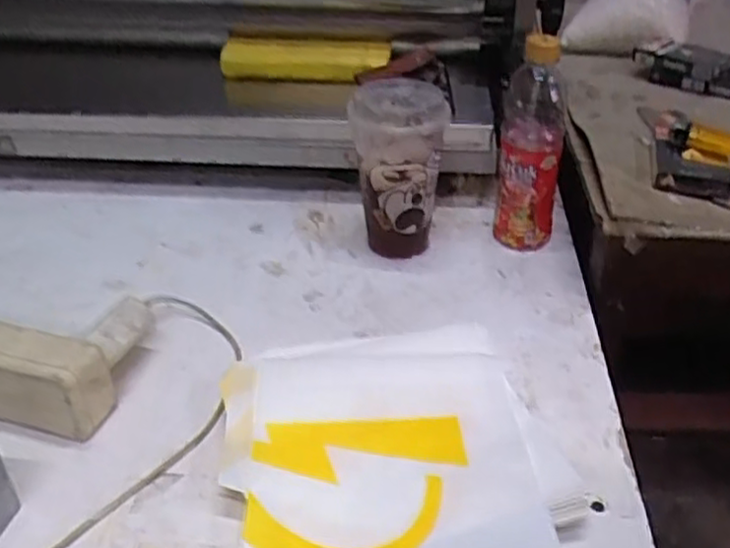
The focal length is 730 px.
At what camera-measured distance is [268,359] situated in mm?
547

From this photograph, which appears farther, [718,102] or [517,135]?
[718,102]

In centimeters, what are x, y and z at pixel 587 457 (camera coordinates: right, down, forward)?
(15.0, 12.4, 48.6)

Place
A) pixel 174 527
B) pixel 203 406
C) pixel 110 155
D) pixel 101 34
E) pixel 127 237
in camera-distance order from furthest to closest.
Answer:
1. pixel 101 34
2. pixel 110 155
3. pixel 127 237
4. pixel 203 406
5. pixel 174 527

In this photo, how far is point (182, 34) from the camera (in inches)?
34.78

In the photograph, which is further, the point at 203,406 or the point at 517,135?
the point at 517,135

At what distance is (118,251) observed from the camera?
72.3cm

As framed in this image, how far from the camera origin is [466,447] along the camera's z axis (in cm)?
46.6

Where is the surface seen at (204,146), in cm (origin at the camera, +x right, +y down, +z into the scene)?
(-17.2, -13.7, 79.9)

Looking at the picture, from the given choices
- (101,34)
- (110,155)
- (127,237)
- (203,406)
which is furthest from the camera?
(101,34)

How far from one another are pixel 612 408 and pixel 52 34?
2.709 feet

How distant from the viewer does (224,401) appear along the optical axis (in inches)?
20.20

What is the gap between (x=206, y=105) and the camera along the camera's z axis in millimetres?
949

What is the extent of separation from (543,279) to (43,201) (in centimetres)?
56.1

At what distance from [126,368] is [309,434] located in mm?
187

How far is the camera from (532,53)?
62.5cm

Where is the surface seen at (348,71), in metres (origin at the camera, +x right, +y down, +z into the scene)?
(-0.018, -0.226, 0.822)

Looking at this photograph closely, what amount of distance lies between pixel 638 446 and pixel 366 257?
34.86 inches

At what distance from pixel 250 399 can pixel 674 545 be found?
100.6 cm

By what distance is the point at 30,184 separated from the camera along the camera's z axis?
864mm

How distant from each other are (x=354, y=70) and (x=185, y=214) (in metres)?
0.242

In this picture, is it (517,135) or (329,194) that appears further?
(329,194)

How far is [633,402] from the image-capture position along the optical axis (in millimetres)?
1073
